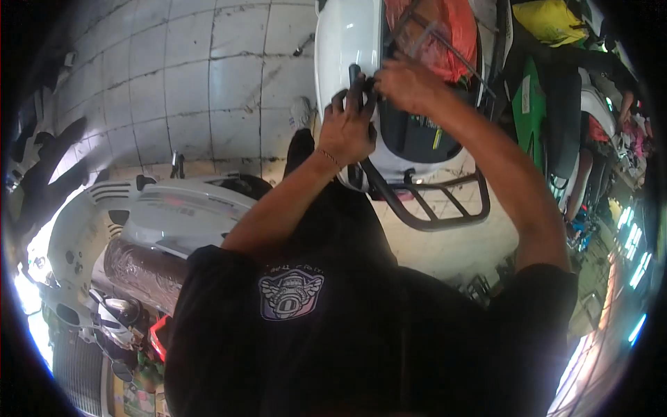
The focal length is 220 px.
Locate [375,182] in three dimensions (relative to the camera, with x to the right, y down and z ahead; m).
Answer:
(0.077, -0.044, 0.393)

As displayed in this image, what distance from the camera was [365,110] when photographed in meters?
0.360

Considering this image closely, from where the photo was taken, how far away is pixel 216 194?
70.4 cm

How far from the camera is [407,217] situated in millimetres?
369

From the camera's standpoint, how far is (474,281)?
3.141m

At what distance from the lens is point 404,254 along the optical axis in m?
2.025

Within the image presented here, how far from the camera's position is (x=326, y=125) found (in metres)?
0.364

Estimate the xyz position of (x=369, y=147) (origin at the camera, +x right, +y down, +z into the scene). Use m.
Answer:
(0.064, -0.106, 0.378)

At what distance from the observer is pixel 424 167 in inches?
20.96

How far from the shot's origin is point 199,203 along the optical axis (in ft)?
2.124

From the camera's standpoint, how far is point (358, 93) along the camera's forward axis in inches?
13.72

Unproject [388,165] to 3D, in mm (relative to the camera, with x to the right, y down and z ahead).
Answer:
(135, -102, 521)
